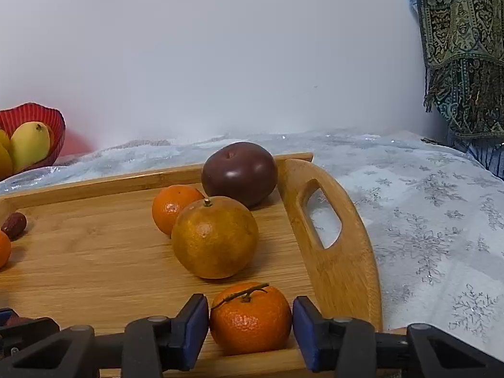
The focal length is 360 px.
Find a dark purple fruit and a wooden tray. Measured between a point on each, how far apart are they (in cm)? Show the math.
Dark purple fruit: pixel (241, 171), depth ≈ 27.6 cm
Wooden tray: pixel (92, 259), depth ≈ 24.7 cm
Gap in the image plane ≈ 13.0 cm
Depth gap = 27.6 − 24.7 = 2.9 cm
Straight-line distance = √(gap in the image plane² + depth gap²) = √(13.0² + 2.9²) = 13.3 cm
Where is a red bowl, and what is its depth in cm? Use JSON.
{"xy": [7, 119], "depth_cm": 56.1}
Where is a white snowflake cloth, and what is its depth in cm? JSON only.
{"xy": [473, 259], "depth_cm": 21.9}
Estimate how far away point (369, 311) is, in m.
0.15
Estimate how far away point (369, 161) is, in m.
0.41
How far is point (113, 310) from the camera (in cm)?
19.9
